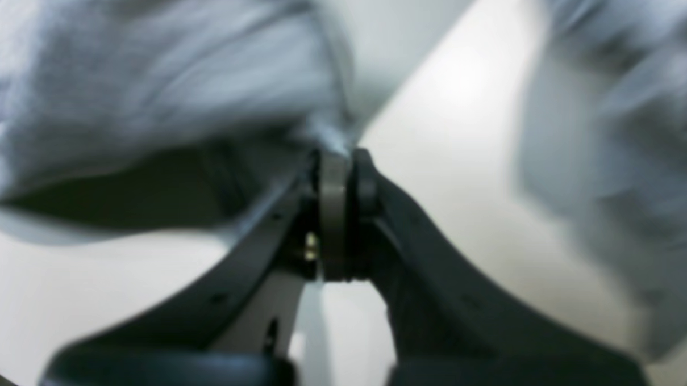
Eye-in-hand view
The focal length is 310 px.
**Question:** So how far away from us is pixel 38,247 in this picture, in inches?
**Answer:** 8.4 in

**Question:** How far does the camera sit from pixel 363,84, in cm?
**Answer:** 19.7 cm

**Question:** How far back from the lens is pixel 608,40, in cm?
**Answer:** 17.0 cm

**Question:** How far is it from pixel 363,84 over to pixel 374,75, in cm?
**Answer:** 0.9 cm

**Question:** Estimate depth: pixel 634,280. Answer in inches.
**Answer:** 7.2 in

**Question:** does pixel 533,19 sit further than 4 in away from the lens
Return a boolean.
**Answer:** true

